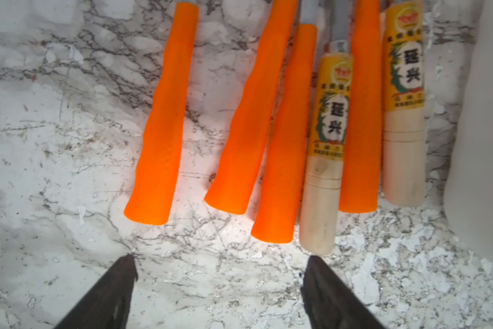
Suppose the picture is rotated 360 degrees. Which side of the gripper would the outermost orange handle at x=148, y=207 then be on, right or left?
left
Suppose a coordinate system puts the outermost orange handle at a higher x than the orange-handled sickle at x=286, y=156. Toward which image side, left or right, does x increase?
left
